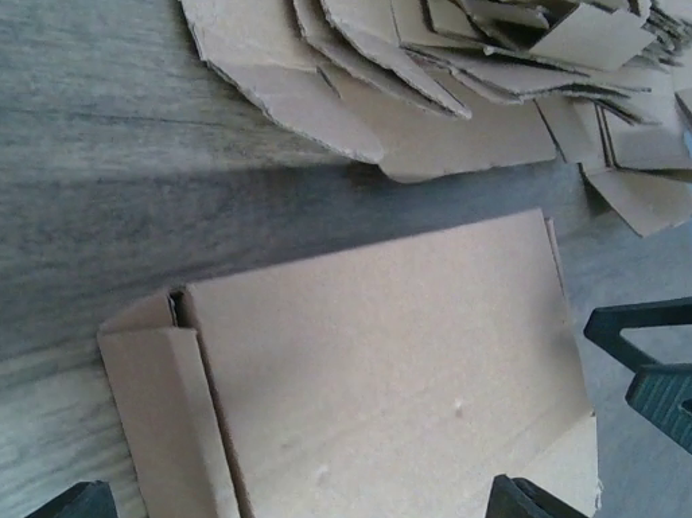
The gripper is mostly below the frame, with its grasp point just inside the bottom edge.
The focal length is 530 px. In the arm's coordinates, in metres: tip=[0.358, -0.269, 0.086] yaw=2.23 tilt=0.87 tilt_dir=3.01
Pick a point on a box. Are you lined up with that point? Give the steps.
Box: pixel (325, 409)
Going straight down, the gripper lands at: (227, 492)
Error right in the image: about 0.027 m
Error up in the image: about 0.017 m
Image right, in the arm's axes = (cos(yaw), sin(yaw)) = (cos(2.23), sin(2.23)) = (-0.612, 0.790)
Image up, in the arm's axes = (-sin(yaw), cos(yaw)) = (-0.790, -0.612)
Move = error right * image right + error up * image up = 0.027 * (-0.612, 0.790) + 0.017 * (-0.790, -0.612) = (-0.030, 0.011) m
Target = tip + move = (0.358, -0.269) + (-0.030, 0.011) = (0.328, -0.258) m
Length of the move = sqrt((-0.030)^2 + 0.011^2) = 0.032 m
Lined up (within 0.02 m)? 0.032 >= 0.02, so no
